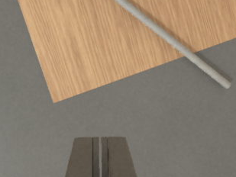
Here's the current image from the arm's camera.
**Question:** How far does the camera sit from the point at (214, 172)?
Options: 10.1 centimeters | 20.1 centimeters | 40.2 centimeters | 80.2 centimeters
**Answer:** 40.2 centimeters

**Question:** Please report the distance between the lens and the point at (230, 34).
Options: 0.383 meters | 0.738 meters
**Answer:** 0.383 meters

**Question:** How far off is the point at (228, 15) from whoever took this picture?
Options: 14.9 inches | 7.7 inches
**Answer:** 14.9 inches

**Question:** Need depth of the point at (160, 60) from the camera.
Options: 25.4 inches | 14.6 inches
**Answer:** 14.6 inches

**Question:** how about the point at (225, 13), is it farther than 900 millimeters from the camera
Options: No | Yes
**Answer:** No

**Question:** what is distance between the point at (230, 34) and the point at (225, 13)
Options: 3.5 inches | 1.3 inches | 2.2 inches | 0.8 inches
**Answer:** 0.8 inches

